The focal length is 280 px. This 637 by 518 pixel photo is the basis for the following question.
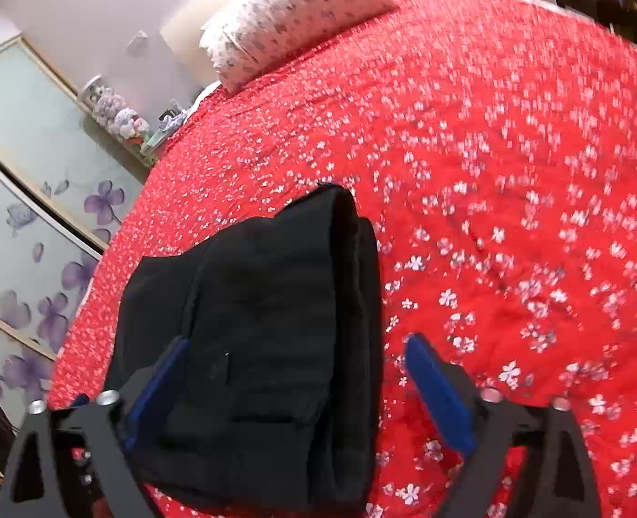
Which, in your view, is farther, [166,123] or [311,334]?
[166,123]

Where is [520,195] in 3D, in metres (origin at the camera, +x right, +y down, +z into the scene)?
(0.145, -0.045, 0.162)

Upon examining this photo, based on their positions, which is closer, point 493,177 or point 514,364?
point 514,364

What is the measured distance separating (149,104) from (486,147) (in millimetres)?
2195

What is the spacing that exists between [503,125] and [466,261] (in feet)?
0.501

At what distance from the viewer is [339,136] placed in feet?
1.085

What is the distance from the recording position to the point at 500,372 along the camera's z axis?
11.5cm

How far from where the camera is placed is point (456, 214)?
0.186m

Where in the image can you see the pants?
[262, 351]

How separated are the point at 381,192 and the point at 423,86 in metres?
0.196

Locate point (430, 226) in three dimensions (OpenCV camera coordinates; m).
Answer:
(0.081, -0.023, 0.193)

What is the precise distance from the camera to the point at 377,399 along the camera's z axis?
0.455 ft

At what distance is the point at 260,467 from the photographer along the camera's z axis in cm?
12.1

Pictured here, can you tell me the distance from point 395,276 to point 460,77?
28.9cm

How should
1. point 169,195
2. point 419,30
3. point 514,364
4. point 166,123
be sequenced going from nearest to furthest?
point 514,364
point 419,30
point 169,195
point 166,123

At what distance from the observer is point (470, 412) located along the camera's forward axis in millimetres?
63

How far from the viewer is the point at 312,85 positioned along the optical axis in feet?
1.695

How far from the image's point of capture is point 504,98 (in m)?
0.217
